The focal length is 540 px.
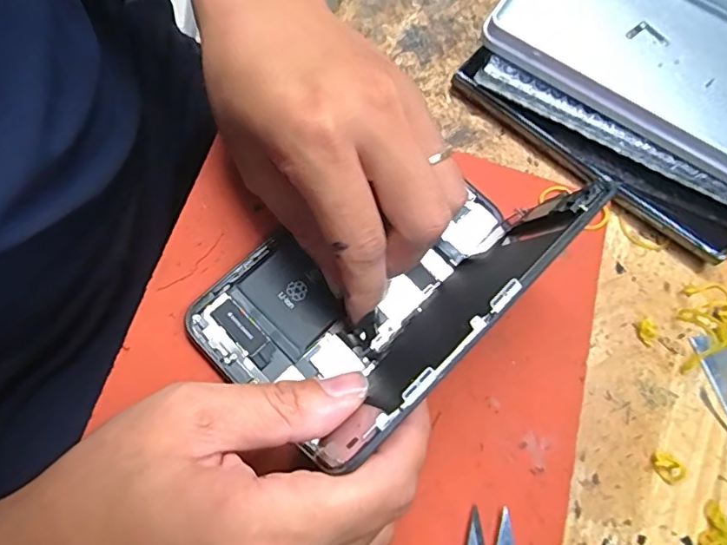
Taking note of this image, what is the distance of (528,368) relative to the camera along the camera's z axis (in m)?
0.255

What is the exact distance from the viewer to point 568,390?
25.4 cm

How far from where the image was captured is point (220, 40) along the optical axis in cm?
21.5

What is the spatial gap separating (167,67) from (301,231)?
0.918 feet

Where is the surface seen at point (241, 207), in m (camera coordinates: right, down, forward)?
(-0.060, -0.032, 0.257)

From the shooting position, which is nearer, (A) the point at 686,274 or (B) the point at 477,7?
(A) the point at 686,274

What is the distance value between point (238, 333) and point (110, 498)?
0.310 feet

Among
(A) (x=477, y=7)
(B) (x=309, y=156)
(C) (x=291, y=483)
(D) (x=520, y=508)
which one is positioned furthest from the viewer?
(A) (x=477, y=7)

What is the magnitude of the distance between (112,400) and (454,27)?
0.276 metres

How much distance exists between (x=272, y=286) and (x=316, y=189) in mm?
69

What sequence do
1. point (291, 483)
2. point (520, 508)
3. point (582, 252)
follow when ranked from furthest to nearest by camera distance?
point (582, 252), point (520, 508), point (291, 483)

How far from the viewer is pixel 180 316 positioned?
0.236m

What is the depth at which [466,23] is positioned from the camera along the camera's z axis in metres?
0.325

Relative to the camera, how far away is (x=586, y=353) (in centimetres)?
26.3

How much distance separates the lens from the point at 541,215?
0.221 m

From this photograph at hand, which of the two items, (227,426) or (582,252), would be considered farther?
(582,252)

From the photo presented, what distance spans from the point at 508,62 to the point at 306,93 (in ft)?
0.464

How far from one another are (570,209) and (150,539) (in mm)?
178

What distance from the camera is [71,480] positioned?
15.6cm

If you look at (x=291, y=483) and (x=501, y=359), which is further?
(x=501, y=359)

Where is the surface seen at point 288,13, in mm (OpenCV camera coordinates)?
(-31, -106, 218)

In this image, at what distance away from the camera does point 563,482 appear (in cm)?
24.1

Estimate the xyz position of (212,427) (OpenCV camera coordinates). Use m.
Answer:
(-0.049, 0.050, 0.169)
